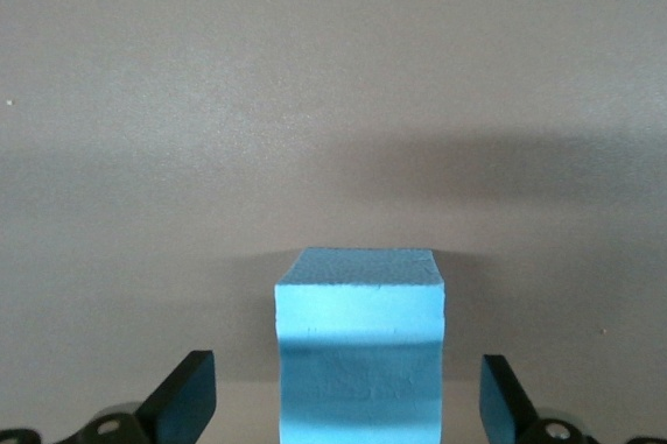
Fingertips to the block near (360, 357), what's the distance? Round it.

Looks like 2 centimeters.

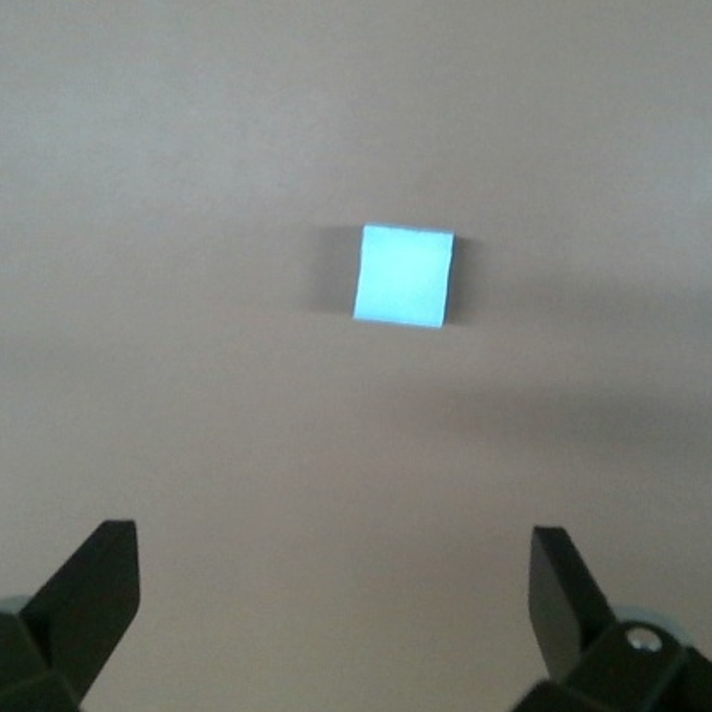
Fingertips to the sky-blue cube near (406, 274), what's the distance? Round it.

Looks like 28 centimeters.

